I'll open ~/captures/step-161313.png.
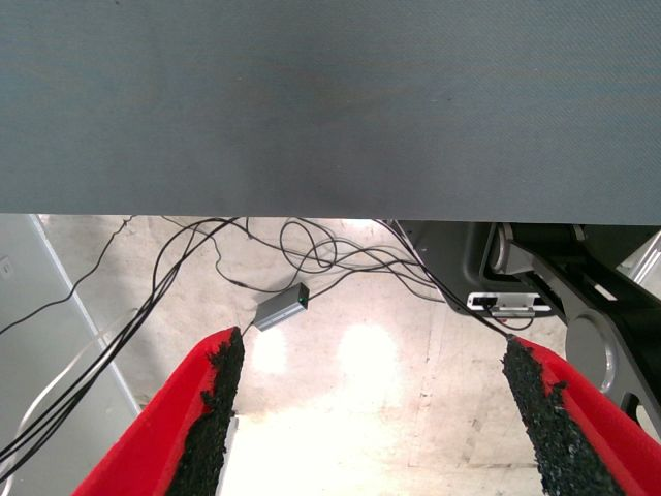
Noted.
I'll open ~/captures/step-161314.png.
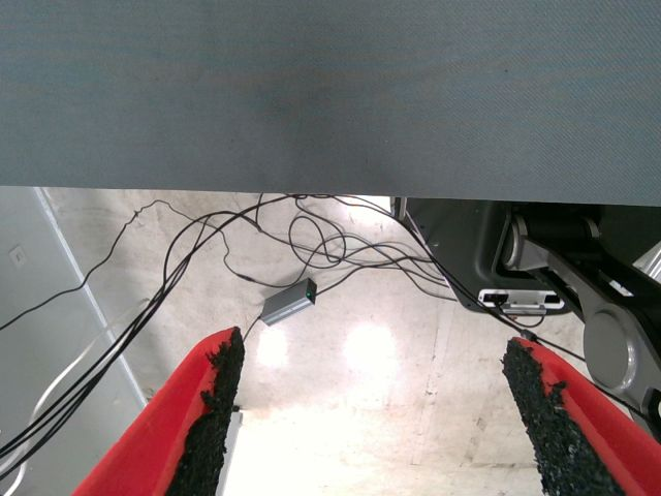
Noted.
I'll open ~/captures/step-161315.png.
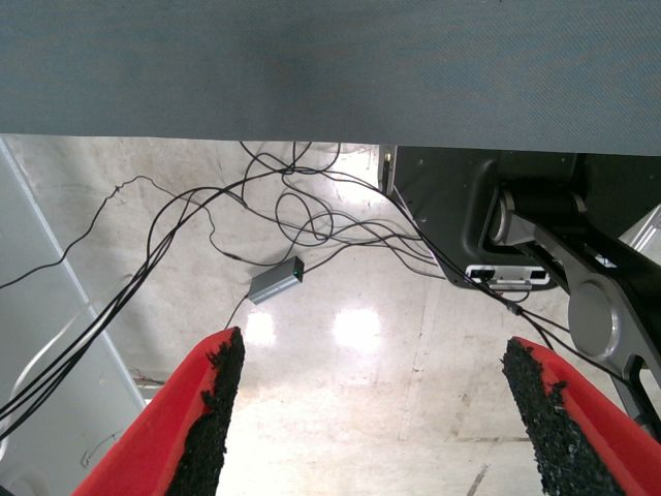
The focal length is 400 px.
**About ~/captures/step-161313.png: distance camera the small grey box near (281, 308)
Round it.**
1.4 m

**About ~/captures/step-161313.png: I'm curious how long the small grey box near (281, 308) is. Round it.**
0.2 m

